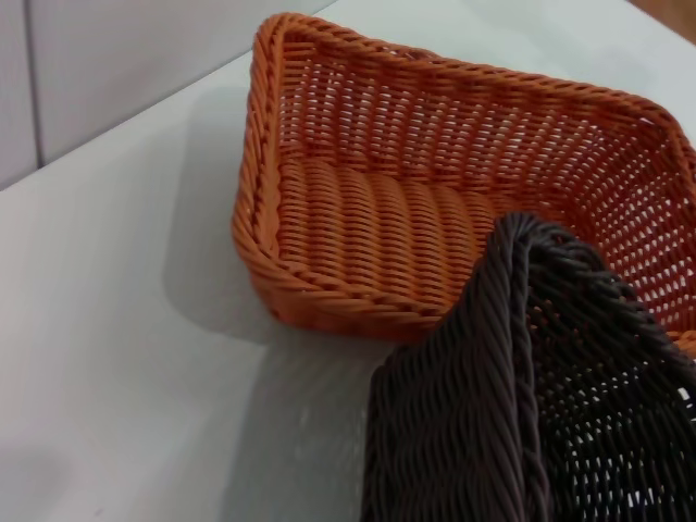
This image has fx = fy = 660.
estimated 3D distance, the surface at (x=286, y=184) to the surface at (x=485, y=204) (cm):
16
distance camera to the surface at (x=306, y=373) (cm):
38
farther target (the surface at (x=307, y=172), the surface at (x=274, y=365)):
surface at (x=307, y=172)
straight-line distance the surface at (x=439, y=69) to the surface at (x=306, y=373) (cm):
22
